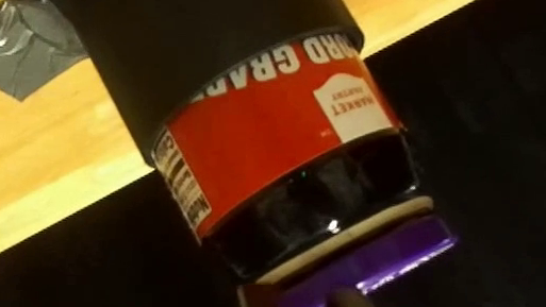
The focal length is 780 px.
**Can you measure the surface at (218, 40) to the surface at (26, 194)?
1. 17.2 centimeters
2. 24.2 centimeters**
2.

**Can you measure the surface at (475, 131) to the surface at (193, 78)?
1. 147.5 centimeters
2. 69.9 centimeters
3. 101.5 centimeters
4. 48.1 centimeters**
2.

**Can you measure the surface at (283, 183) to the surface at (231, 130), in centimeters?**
2.1 centimeters

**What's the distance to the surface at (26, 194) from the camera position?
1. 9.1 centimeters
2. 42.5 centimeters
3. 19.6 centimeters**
2.

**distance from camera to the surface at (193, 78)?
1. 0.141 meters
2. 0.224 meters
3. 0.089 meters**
2.

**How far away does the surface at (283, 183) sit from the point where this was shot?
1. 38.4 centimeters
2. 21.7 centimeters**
2.

